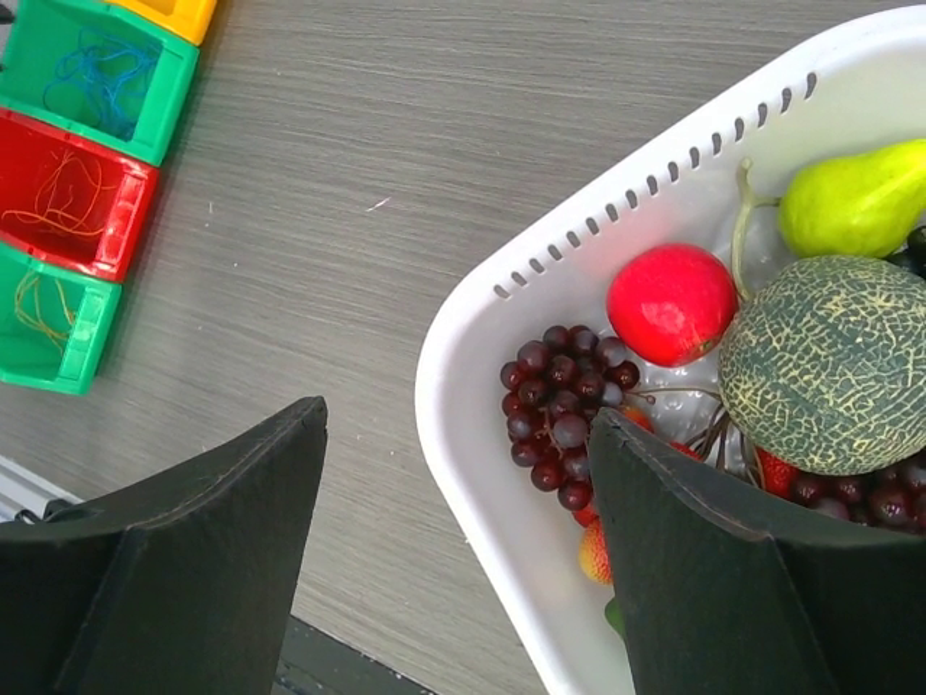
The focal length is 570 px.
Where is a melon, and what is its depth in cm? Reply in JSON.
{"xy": [821, 361], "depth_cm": 27.2}
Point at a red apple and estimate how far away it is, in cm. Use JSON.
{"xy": [673, 304], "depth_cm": 34.1}
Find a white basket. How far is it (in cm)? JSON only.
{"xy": [847, 93], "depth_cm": 27.4}
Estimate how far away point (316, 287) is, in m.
0.513
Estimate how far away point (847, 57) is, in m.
0.254
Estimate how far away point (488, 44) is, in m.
0.470
